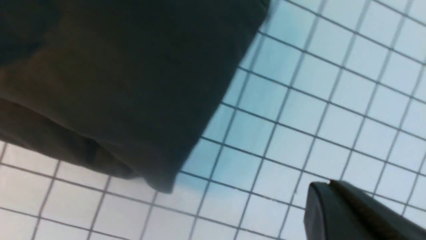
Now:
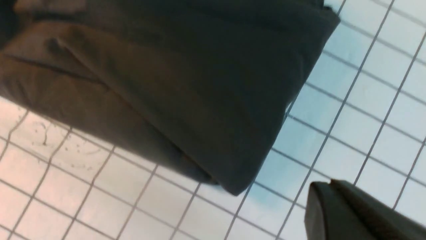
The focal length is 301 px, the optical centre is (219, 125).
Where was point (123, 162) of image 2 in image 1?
[16, 172]
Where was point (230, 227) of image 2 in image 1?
[148, 217]
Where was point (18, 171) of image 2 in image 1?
out of view
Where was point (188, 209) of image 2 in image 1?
[100, 208]
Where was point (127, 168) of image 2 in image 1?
[22, 178]
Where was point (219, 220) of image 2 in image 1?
[136, 212]
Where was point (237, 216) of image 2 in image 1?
[155, 204]
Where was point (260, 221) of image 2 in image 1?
[179, 205]
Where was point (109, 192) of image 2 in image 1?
[7, 207]
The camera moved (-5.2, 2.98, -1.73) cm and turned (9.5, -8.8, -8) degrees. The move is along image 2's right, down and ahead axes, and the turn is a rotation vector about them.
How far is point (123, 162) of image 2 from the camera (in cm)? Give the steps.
Same point in image 1: (16, 172)
Lens distortion: small
Corrected for the turn = (16, 172) rotated by (-9.5, 8.8, 8) degrees = (65, 194)
Parallax in x = 65 - 123 = -58 px
Pixels from centre = 65 - 219 = -154 px
Depth = (focal length * move right - pixels from centre * move ahead) / parallax = (301 * (-5.2) - (-154) * (-1.73)) / (-58) = (-1565.2 - 266.42) / (-58) = -1831.62 / (-58) = 31.6 cm
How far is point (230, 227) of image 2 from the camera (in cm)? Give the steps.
Same point in image 1: (148, 217)
Lens distortion: small
Corrected for the turn = (148, 217) rotated by (-9.5, 8.8, 8) degrees = (176, 263)
Parallax in x = 176 - 230 = -54 px
Pixels from centre = 176 - 219 = -43 px
Depth = (focal length * move right - pixels from centre * move ahead) / parallax = (301 * (-5.2) - (-43) * (-1.73)) / (-54) = (-1565.2 - 74.39) / (-54) = -1639.59 / (-54) = 30.4 cm
